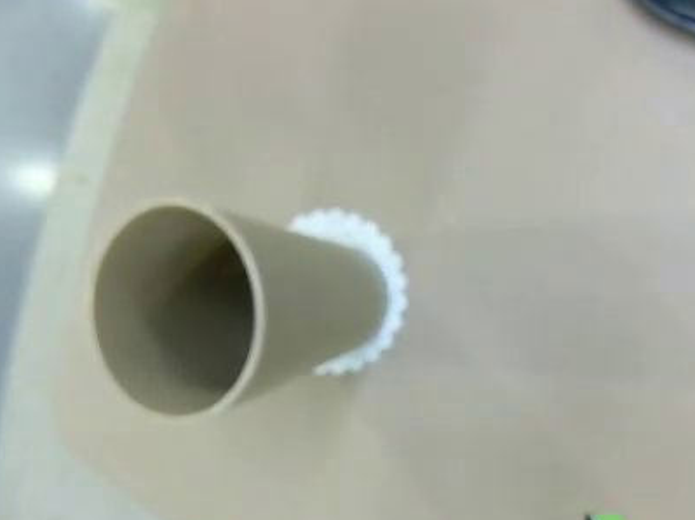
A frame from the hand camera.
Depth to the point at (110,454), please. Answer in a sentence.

It's roughly 446 millimeters from the lens.

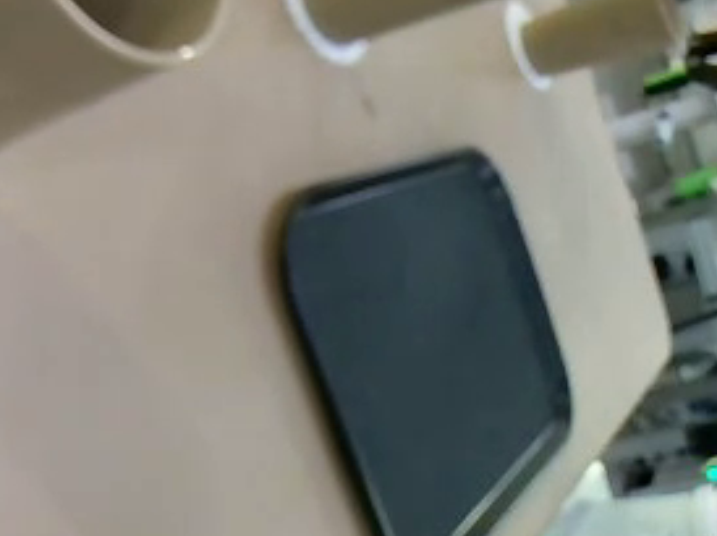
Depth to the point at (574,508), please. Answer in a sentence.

It's roughly 1089 millimeters from the lens.

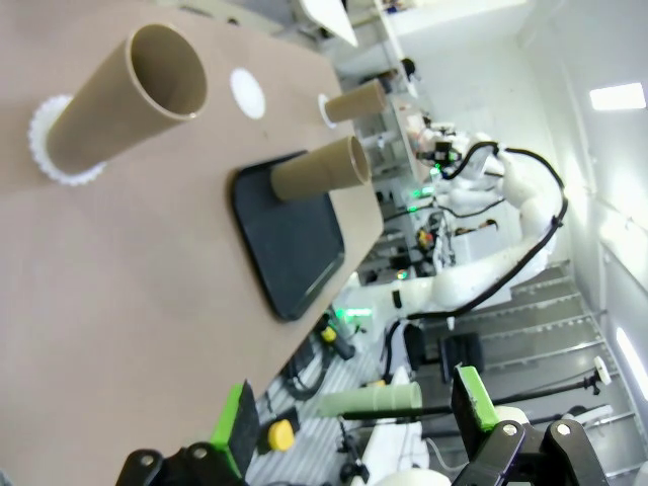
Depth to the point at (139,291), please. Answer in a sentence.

It's roughly 350 millimeters from the lens.

